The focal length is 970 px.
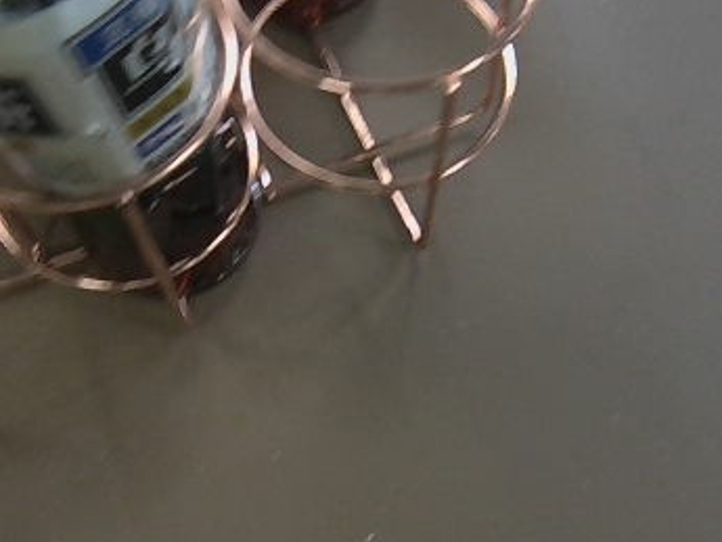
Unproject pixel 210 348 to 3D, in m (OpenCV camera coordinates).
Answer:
(-0.053, 0.027, 0.341)

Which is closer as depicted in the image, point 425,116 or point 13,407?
point 13,407

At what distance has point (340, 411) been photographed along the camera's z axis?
334 millimetres

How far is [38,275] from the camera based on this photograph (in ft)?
1.144

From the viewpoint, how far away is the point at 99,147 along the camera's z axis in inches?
8.56

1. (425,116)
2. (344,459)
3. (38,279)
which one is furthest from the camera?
(425,116)

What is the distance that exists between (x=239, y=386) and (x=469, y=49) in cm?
16.2

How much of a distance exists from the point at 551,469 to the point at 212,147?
0.157 m

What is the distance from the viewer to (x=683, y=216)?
365 millimetres

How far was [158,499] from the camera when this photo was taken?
0.321 meters

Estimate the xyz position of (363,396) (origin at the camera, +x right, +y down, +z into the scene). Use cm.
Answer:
(0.1, 4.3, 33.6)

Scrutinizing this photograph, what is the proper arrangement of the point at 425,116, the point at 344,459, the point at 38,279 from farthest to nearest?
the point at 425,116, the point at 38,279, the point at 344,459

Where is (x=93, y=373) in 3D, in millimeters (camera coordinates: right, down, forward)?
(-95, 36, 337)

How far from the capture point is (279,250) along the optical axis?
35.6 centimetres

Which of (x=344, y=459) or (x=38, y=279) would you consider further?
(x=38, y=279)

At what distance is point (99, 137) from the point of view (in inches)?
8.42

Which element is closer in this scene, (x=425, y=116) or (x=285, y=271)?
(x=285, y=271)

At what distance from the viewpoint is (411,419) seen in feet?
1.096

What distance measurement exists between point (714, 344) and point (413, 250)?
0.108m

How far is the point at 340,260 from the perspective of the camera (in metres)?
0.355

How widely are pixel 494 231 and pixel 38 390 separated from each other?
0.569ft

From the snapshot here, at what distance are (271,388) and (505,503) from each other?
0.285 ft

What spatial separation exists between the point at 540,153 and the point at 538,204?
0.021m
